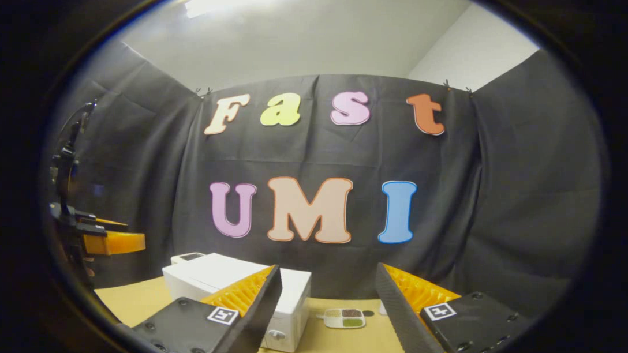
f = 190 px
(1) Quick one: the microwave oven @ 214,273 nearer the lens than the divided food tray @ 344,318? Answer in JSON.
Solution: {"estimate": true}
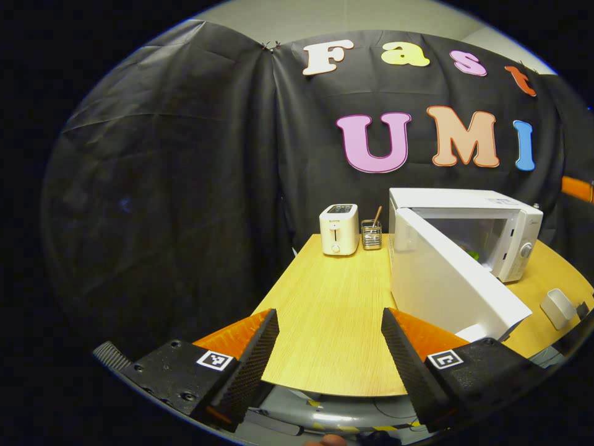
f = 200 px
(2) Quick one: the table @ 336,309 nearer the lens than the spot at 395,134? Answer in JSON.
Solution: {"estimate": true}
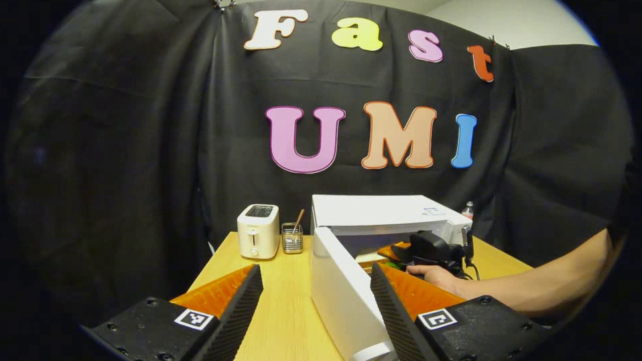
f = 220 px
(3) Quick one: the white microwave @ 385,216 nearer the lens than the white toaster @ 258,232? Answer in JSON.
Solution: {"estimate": true}
